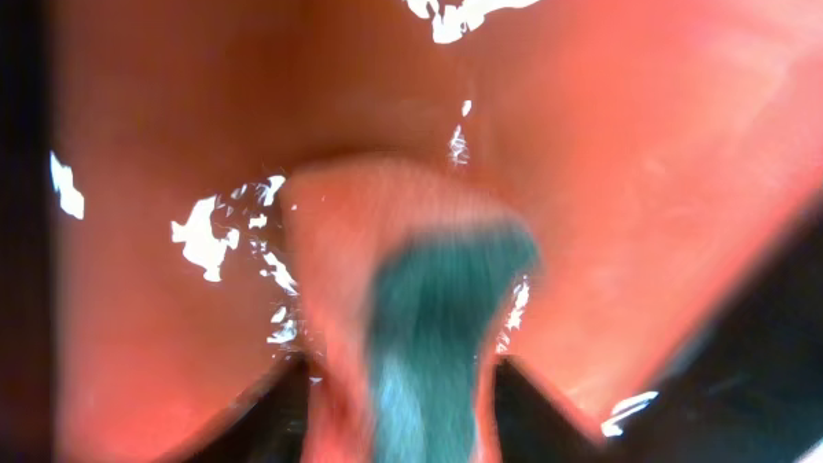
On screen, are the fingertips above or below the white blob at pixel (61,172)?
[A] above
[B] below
[B] below

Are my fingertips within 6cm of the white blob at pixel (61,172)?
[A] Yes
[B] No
[B] No

